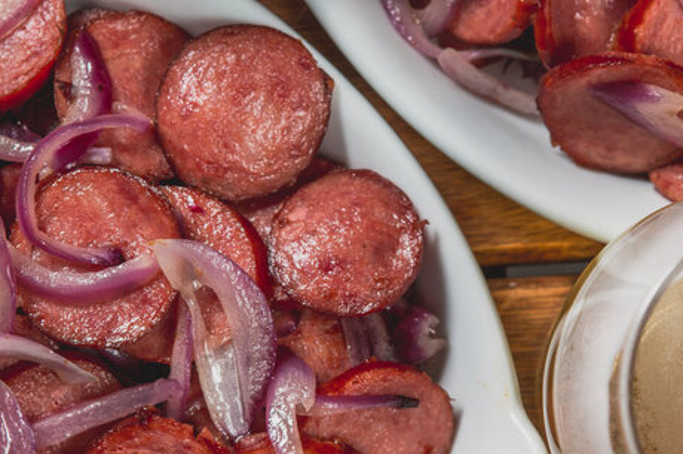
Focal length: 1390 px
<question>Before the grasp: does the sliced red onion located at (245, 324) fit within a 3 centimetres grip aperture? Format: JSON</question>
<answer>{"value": true}</answer>
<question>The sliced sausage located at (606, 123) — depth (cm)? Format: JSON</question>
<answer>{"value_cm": 32.3}</answer>
